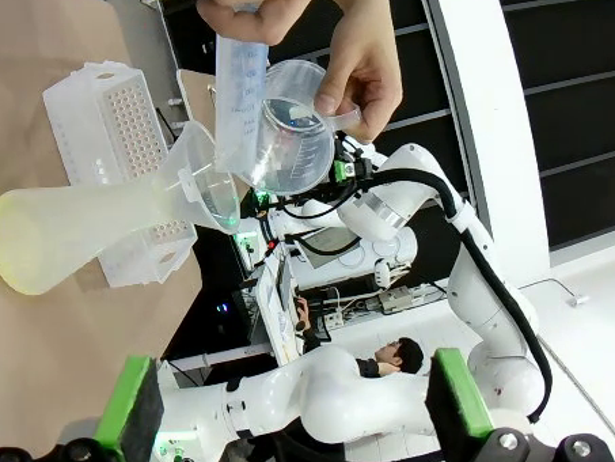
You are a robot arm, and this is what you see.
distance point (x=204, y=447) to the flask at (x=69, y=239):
0.58 m
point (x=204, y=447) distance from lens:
0.82 m
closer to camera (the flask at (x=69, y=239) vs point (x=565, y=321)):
The flask at (x=69, y=239)
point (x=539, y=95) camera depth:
4.44 m
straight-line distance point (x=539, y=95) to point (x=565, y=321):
2.22 m
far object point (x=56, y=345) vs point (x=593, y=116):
Point (x=593, y=116)
